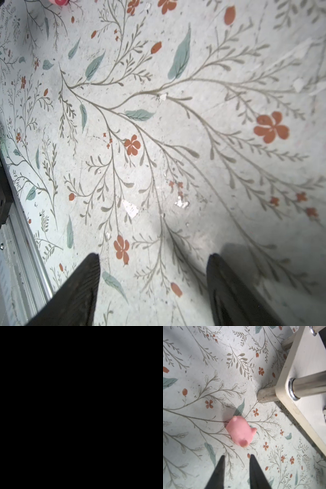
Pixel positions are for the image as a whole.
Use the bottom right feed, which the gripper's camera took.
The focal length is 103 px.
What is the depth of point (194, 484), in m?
0.121
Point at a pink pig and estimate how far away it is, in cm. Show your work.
Pixel: (240, 432)
Opposite edges: (229, 422), (251, 441)
Size in pixels = sqrt((251 - 229)**2 + (441 - 422)**2) = 29 px
Real size ~ 4.2 cm
Depth = focal length * real size / size in pixels = 103 * 4.2 / 29 = 14.9 cm
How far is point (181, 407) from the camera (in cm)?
12.2
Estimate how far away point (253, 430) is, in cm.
15.4
